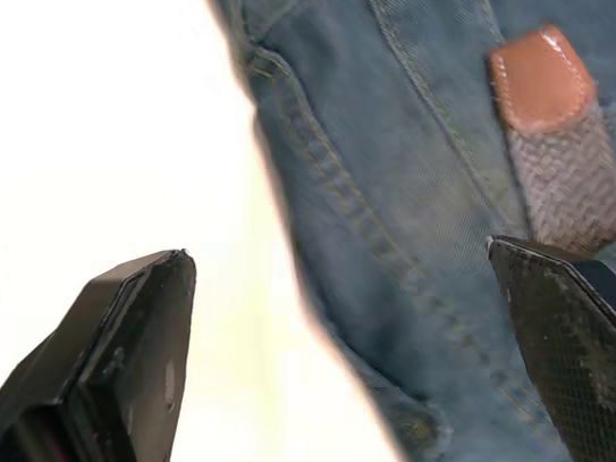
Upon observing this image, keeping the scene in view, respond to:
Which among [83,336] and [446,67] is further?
[446,67]

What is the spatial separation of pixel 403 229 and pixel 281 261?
5.7 cm

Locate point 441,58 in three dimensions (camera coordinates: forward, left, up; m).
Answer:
(0.192, -0.059, 0.076)

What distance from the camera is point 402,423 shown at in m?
0.196

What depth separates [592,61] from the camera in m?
0.190

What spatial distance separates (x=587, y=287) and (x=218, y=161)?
0.172 metres

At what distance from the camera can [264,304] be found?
0.205 m

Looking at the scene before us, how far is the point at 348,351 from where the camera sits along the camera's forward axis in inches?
7.94

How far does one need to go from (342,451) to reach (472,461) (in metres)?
0.056

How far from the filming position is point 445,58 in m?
0.193

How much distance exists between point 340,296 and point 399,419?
60mm

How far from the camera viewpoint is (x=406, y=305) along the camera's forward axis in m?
0.192

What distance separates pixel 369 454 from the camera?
7.76 inches

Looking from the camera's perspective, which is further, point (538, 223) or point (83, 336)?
point (538, 223)

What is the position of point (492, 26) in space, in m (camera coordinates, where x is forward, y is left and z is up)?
(0.193, -0.082, 0.090)

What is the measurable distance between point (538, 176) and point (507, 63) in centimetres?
5.2

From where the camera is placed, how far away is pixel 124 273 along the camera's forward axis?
0.251ft

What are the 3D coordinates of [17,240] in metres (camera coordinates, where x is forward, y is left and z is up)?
(0.210, 0.139, -0.004)

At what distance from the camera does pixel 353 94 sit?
0.188m

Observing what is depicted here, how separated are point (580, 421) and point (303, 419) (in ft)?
0.480

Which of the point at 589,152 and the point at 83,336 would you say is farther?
the point at 589,152
